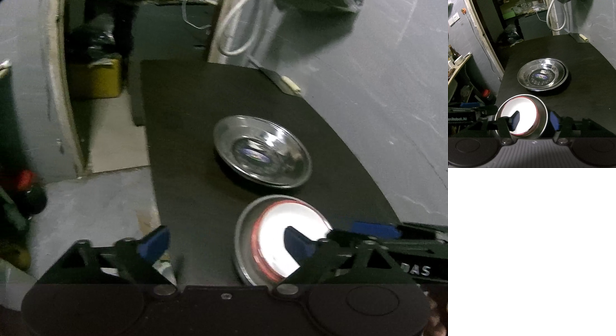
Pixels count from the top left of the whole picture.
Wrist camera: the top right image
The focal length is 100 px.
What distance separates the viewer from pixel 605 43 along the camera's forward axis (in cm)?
30.8

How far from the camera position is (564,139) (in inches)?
2.06

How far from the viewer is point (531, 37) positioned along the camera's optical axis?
1.212m

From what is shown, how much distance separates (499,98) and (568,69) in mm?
276

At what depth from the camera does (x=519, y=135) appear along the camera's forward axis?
0.161 m

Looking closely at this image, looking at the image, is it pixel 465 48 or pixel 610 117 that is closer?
pixel 610 117

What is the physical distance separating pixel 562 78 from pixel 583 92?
7.8 centimetres

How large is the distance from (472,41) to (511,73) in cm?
82.0

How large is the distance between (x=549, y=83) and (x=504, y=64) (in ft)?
3.556

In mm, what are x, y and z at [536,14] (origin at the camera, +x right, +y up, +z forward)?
(54, 877, 977)

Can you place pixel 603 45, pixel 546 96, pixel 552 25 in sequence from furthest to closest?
pixel 552 25 → pixel 603 45 → pixel 546 96

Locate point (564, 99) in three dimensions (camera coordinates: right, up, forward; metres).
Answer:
(0.092, -0.042, 0.260)

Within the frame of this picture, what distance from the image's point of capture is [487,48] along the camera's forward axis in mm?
919

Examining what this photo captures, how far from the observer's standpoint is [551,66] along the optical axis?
1.136 feet

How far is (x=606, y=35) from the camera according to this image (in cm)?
27.9

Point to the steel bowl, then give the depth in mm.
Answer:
(542, 111), 193 mm

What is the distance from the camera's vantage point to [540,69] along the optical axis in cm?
36.0

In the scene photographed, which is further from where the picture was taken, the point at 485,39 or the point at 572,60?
the point at 485,39
